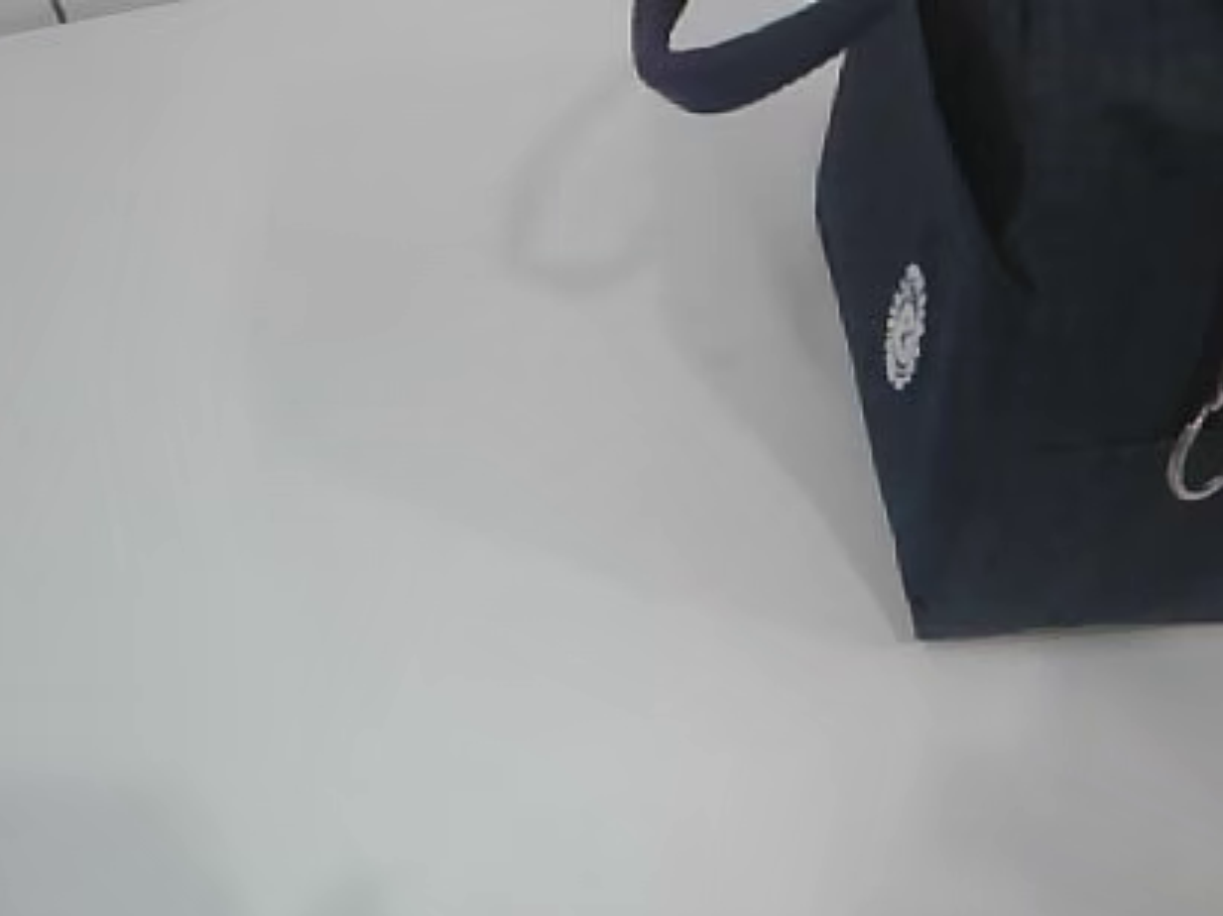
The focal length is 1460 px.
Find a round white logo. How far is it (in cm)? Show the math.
Position in the image: (909, 304)
Edge pixels: (896, 391), (914, 267)
Apparent span = sqrt((914 - 896)^2 + (391 - 267)^2) = 125 px
True span ≈ 3.4 cm
Depth = focal length * true span / apparent span = 1460 * 3.4 / 125 = 39.7 cm
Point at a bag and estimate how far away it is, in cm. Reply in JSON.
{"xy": [1135, 236], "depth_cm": 30.8}
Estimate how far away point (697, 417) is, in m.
0.488
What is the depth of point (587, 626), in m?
0.436
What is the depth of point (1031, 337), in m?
0.330
